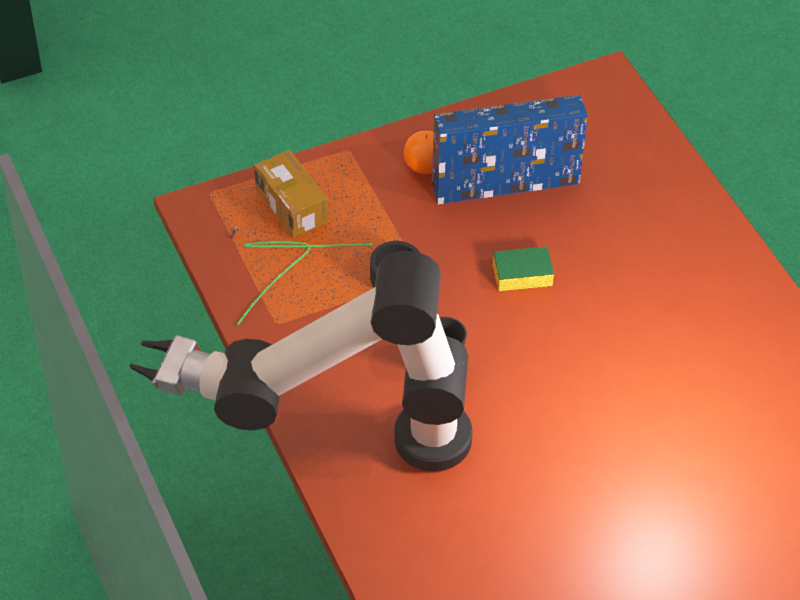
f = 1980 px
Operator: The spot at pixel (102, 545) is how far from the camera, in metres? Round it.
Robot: The camera is separated from the spot at pixel (102, 545) by 3.9 m.
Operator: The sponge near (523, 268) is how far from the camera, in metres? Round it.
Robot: The camera is separated from the sponge near (523, 268) by 3.5 m.
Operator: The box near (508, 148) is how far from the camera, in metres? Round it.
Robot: The camera is separated from the box near (508, 148) by 3.6 m.
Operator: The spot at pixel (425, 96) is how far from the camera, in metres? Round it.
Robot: The camera is separated from the spot at pixel (425, 96) by 5.1 m.
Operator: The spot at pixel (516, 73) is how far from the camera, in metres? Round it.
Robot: The camera is separated from the spot at pixel (516, 73) by 5.2 m.
